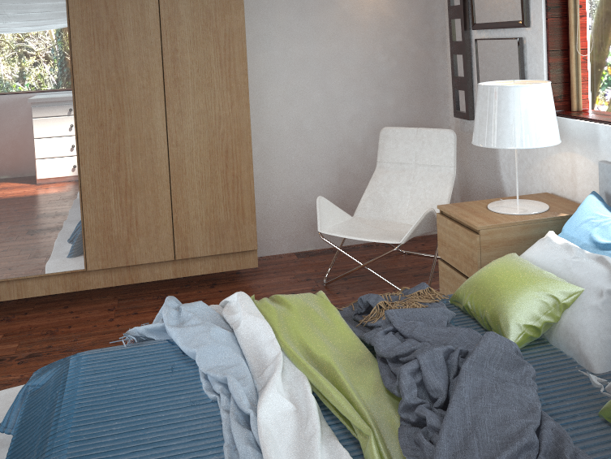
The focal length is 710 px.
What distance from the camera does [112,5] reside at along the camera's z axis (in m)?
3.47

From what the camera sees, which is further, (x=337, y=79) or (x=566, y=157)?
(x=337, y=79)

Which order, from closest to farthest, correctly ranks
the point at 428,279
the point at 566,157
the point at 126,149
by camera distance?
the point at 566,157, the point at 126,149, the point at 428,279

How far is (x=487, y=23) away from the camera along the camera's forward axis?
12.8ft

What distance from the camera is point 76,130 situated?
11.8ft

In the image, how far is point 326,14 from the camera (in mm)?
4310

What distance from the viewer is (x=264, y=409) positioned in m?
2.00

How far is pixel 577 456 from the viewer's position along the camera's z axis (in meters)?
1.68

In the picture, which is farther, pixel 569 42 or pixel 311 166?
pixel 311 166

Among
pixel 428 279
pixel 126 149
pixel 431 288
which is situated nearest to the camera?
pixel 431 288

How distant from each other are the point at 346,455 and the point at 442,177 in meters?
2.40

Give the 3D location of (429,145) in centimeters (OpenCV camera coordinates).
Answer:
(71, -48, 404)

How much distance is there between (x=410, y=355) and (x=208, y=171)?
195 centimetres

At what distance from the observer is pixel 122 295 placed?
4085mm

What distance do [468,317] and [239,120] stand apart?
168cm

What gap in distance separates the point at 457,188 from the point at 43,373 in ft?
9.59

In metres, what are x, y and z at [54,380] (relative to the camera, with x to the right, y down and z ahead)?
(-0.82, 0.48, 2.52)

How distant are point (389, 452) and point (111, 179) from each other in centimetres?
234

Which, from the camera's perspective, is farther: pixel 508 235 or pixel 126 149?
pixel 126 149

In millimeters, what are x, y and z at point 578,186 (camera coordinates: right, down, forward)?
(1302, -199, 3356)

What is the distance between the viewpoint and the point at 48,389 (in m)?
2.49

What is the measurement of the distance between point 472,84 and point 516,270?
6.54 ft

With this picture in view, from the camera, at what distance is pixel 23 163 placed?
3588 mm
